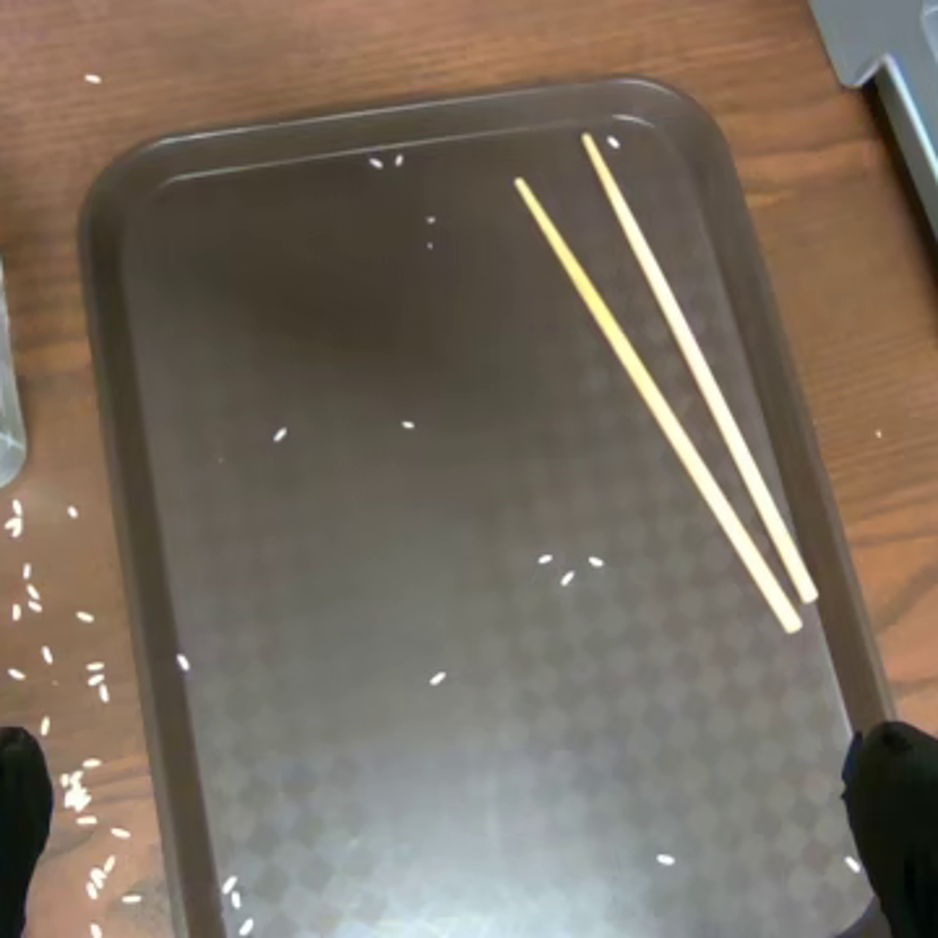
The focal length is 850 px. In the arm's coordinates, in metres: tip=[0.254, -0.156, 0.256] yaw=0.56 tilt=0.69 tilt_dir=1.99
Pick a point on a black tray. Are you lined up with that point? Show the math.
Black tray: at (332, 300)
Where the gripper would land if lowered straight down: (376, 690)
Offset right in the picture ≈ -0.024 m
Offset up in the picture ≈ 0.170 m
Picture right, in the arm's axes = (cos(yaw), sin(yaw)) = (cos(0.56), sin(0.56)) = (0.847, 0.531)
Picture up, in the arm's axes = (-sin(yaw), cos(yaw)) = (-0.531, 0.847)
Move = offset right * picture right + offset up * picture up = -0.024 * (0.847, 0.531) + 0.170 * (-0.531, 0.847) = (-0.111, 0.131) m
Goal = tip + move = (0.254, -0.156) + (-0.111, 0.131) = (0.143, -0.025) m
Length of the move = sqrt((-0.111)^2 + 0.131^2) = 0.172 m
Lined up (within 0.02 m)? 0.172 >= 0.02, so no
